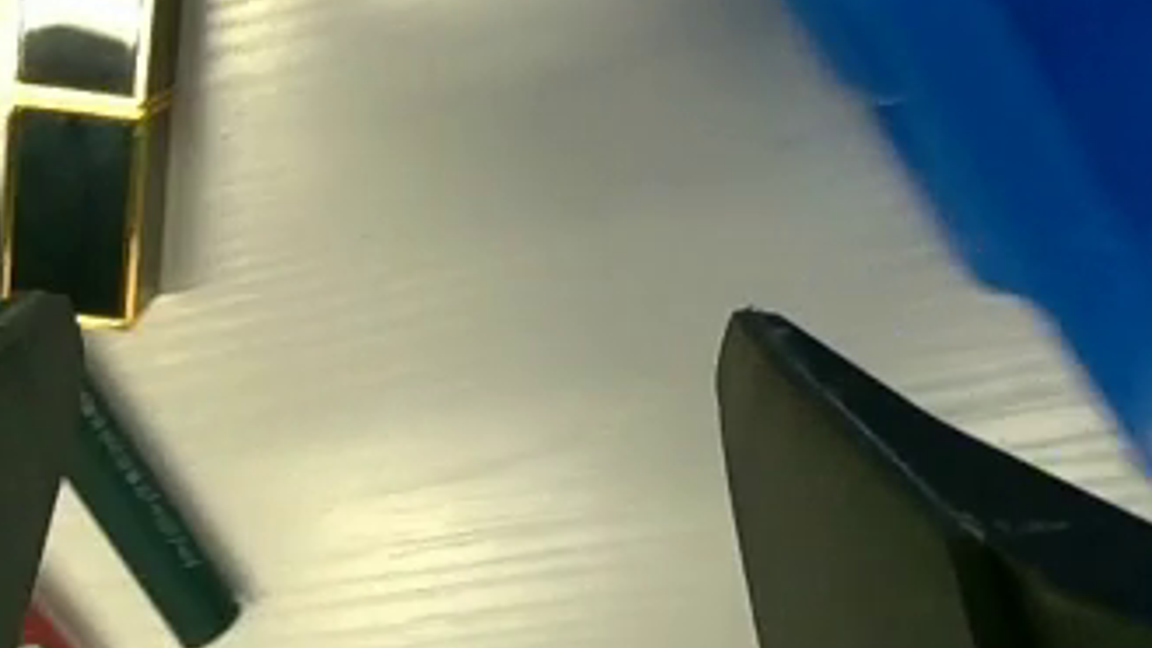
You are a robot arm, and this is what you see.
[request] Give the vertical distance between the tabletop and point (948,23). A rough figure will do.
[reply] It's 3 in up.
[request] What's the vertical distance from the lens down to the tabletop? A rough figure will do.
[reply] It's 9 in up.
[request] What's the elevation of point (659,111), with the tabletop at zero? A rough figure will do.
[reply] Its height is 0 in.
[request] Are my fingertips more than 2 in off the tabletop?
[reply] Yes
